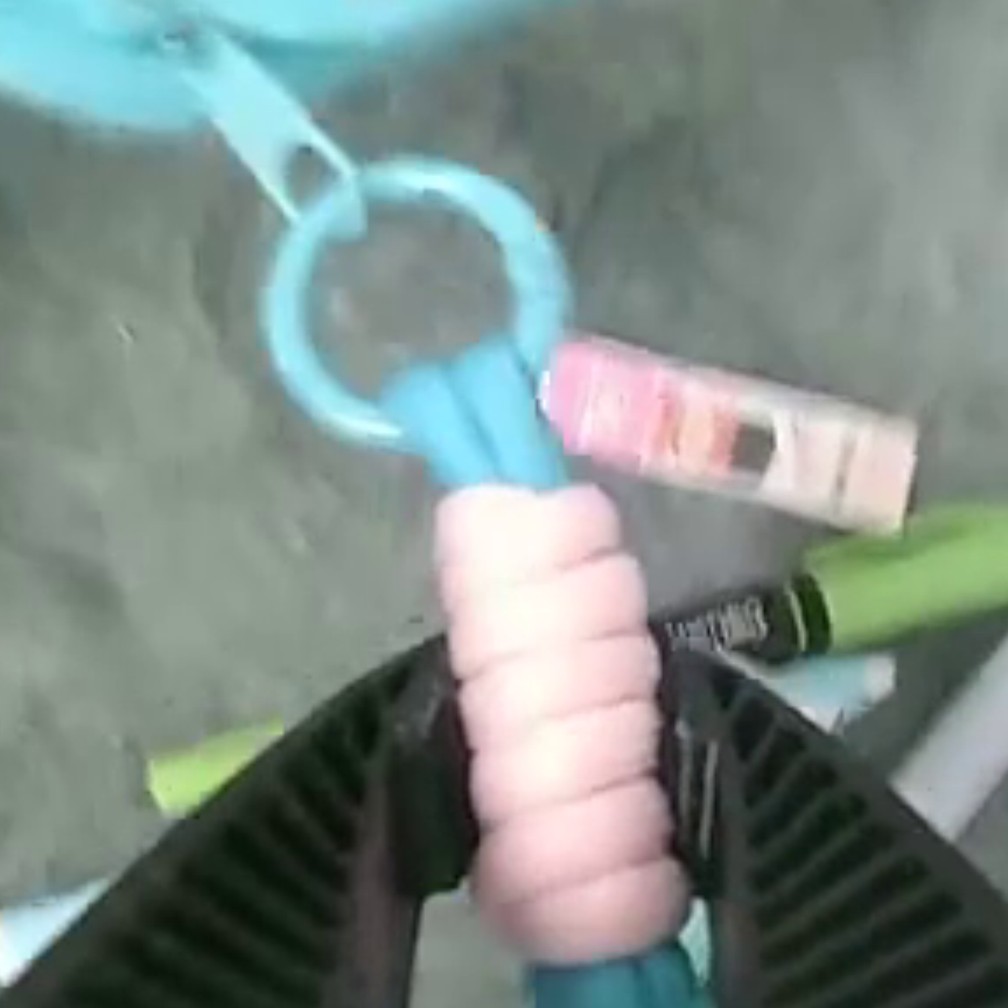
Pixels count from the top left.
Operator: Before I do anything, I need to know how wide the pink grip is. Give it in centimeters.
Robot: Around 1.5 centimeters, I'd say.
Operator: Estimate the actual length of the pink grip. Give it in centimeters.
Robot: 3.8 centimeters, roughly.
Operator: Camera distance of the pink grip in centimeters?
Robot: Close to 12.2 centimeters.
